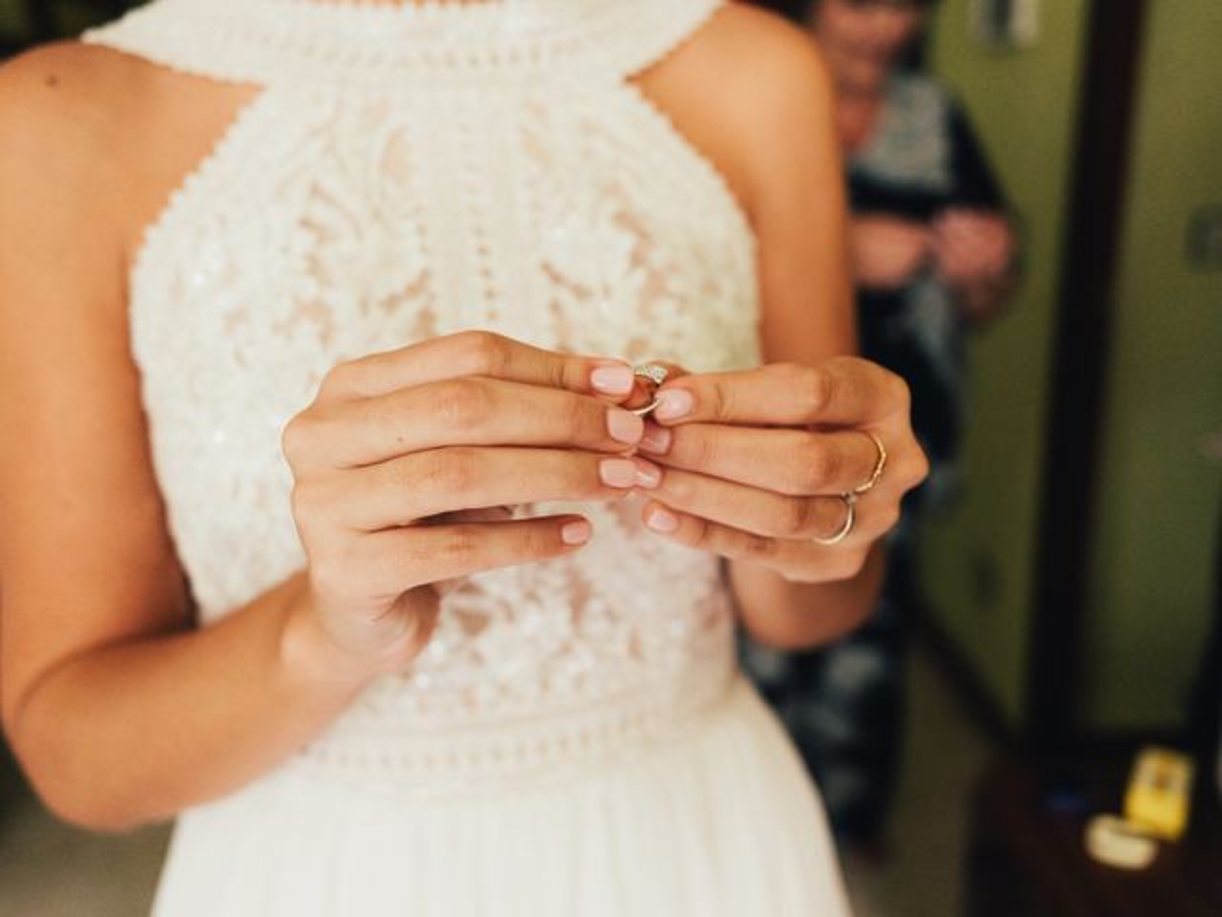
Distance of the yellow object near column 1159, row 791 from the lens (cm)?
Answer:
141.0
The spot at pixel column 266, row 686: more than 40 centimeters from the lens or not?
Answer:
Yes.
In this picture, how far from the camera is the spot at pixel column 613, row 644 (cm)?
Answer:
83.8
what depth is the spot at pixel column 189, row 470 at
[cm]
Answer:
78.7
